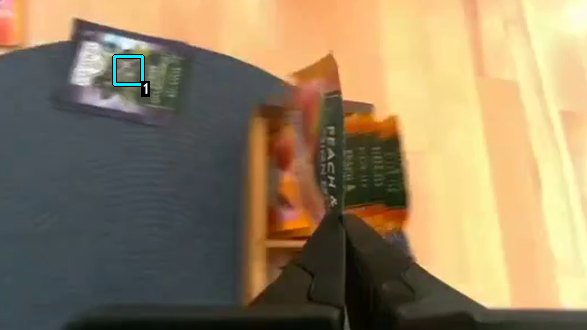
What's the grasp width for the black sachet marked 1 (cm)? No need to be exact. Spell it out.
seven centimetres
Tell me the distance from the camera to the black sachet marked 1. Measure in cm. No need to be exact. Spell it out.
twenty-five centimetres
